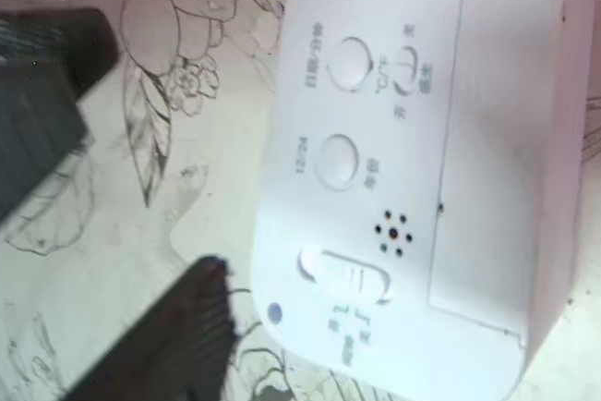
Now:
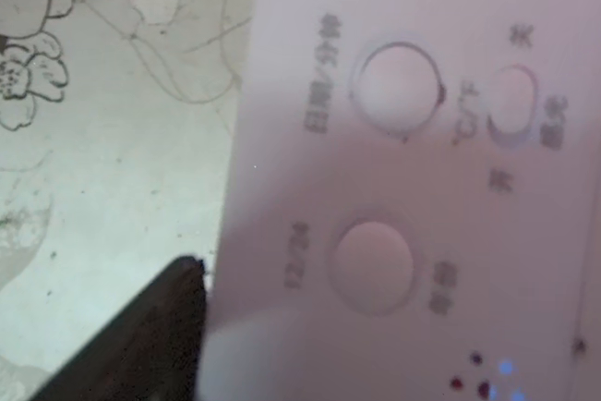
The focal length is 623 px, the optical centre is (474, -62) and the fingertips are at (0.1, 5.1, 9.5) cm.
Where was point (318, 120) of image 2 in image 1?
[311, 80]
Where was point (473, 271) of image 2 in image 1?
[386, 164]
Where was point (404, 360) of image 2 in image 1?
[352, 215]
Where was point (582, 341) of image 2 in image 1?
[442, 204]
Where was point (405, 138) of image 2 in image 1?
[352, 90]
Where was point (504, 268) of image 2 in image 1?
[401, 162]
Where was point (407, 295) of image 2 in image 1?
[352, 177]
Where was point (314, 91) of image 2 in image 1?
[309, 64]
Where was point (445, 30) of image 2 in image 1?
[372, 29]
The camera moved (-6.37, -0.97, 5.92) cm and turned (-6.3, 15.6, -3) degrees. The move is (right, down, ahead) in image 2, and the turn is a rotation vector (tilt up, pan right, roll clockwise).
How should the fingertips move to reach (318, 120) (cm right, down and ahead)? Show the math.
Match in image 1: (311, 80)
Lens distortion: small
Without the rotation = (311, 80) rotated by (6.3, -15.6, 3) degrees = (109, 7)
Disparity in x = 109 − 318 = -209 px
Pixels from centre = 109 − 474 = -365 px
Depth = (focal length × move right − pixels from centre × move ahead) / disparity = (623 × (-6.37) − (-365) × 5.92) / (-209) = (-3968.51 − (-2160.8)) / (-209) = -1807.71 / (-209) = 8.6 cm
Right of the camera = (x − centre x) × depth / focal length = (318 − 474) × 8.6 / 623 = -2.2 cm
Down from the camera = (y − centre y) × depth / focal length = (120 − (-62)) × 8.6 / 623 = 2.5 cm
Offset = (right, down, depth) − fingertips = (-2.2, 2.5, 8.6) − (0.1, 5.1, 9.5) = (-2.3, -2.6, -0.9) cm
Is that point where the fingertips would close? no
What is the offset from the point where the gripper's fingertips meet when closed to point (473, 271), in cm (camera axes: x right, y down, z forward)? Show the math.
Match in image 1: (386, 164)
Lens distortion: small
Without the rotation = (386, 164) rotated by (6.3, -15.6, 3) degrees = (197, 94)
Disparity in x = 197 − 473 = -276 px
Pixels from centre = 197 − 474 = -277 px
Depth = (focal length × move right − pixels from centre × move ahead) / disparity = (623 × (-6.37) − (-277) × 5.92) / (-276) = (-3968.51 − (-1639.84)) / (-276) = -2328.67 / (-276) = 8.4 cm
Right of the camera ≈ 0.0 cm
Down from the camera ≈ 4.2 cm
Offset = (right, down, depth) − fingertips = (0.0, 4.2, 8.4) − (0.1, 5.1, 9.5) = (-0.1, -0.9, -1.1) cm
Is that point where the fingertips would close? maybe
